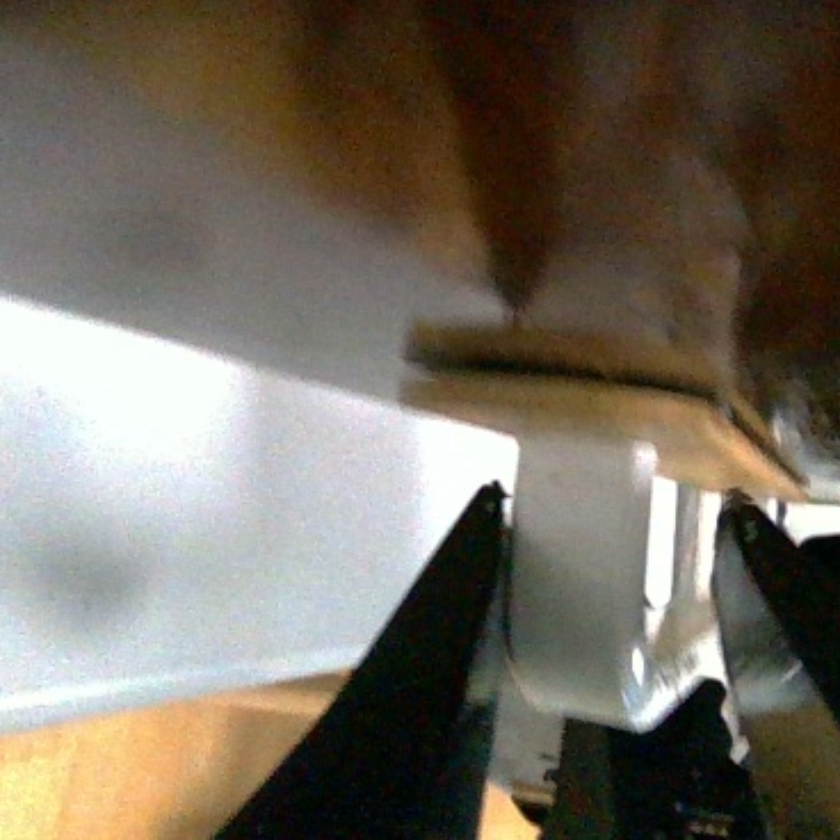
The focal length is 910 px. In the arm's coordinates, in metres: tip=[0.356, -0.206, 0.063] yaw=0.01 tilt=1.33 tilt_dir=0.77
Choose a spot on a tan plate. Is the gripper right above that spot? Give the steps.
Tan plate: at (585, 393)
Going straight down, the gripper lands at: (592, 497)
Offset right in the picture ≈ -0.019 m
Offset up in the picture ≈ 0.009 m
Picture right, in the arm's axes = (cos(yaw), sin(yaw)) = (cos(0.01), sin(0.01)) = (1.000, 0.010)
Picture up, in the arm's axes = (-sin(yaw), cos(yaw)) = (-0.010, 1.000)
Move = offset right × picture right + offset up × picture up = -0.019 × (1.000, 0.010) + 0.009 × (-0.010, 1.000) = (-0.019, 0.009) m
New position = tip + move = (0.356, -0.206) + (-0.019, 0.009) = (0.337, -0.197) m
Distance to move = √((-0.019)² + 0.009²) = 0.021 m
Lined up (within 0.02 m)? 0.021 ≥ 0.02, so no
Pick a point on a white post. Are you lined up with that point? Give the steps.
White post: at (585, 567)
Going straight down, the gripper lands at: (592, 497)
Offset right in the picture ≈ -0.016 m
Offset up in the picture ≈ -0.006 m
Picture right, in the arm's axes = (cos(yaw), sin(yaw)) = (cos(0.01), sin(0.01)) = (1.000, 0.010)
Picture up, in the arm's axes = (-sin(yaw), cos(yaw)) = (-0.010, 1.000)
Move = offset right × picture right + offset up × picture up = -0.016 × (1.000, 0.010) + (-0.006) × (-0.010, 1.000) = (-0.016, -0.006) m
New position = tip + move = (0.356, -0.206) + (-0.016, -0.006) = (0.340, -0.212) m
Distance to move = √((-0.016)² + (-0.006)²) = 0.017 m
Lined up (within 0.02 m)? 0.017 < 0.02, so yes
